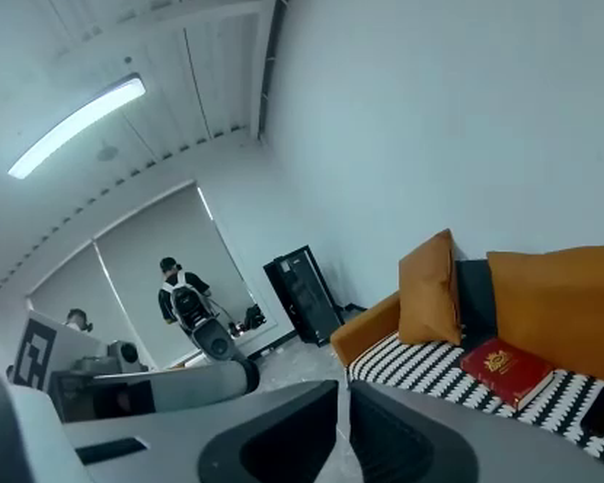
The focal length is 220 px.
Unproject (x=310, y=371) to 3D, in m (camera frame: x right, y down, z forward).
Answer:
(0.043, 1.201, 1.835)

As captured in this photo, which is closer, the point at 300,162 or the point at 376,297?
the point at 376,297

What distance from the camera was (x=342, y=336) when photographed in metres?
1.084

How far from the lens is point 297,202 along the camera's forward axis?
2.891 m

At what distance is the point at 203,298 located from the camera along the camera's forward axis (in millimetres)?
2149

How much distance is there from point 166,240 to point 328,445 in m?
3.323

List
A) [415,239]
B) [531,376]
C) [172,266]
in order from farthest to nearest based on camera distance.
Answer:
[172,266] → [415,239] → [531,376]

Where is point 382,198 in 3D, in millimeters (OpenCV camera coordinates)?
(481, -274, 1293)

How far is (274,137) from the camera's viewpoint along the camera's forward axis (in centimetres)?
266.5

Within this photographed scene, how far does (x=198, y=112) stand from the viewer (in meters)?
2.326

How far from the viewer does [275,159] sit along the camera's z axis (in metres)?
2.966

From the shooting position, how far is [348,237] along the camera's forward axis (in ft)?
6.376

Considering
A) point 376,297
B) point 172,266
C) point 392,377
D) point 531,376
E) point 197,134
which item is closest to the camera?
point 531,376

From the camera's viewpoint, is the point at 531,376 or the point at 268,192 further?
the point at 268,192

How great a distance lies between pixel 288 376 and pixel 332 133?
7.094 feet

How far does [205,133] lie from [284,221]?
5.088 feet

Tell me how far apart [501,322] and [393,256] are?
906 mm

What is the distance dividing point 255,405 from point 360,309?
262.0 centimetres

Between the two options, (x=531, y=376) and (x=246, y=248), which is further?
(x=246, y=248)

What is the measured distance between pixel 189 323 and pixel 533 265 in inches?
99.50

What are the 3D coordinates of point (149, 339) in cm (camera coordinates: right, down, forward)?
(-216.6, 125.1, 266.7)

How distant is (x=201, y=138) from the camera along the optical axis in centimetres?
284.4

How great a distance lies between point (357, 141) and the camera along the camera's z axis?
1290 millimetres
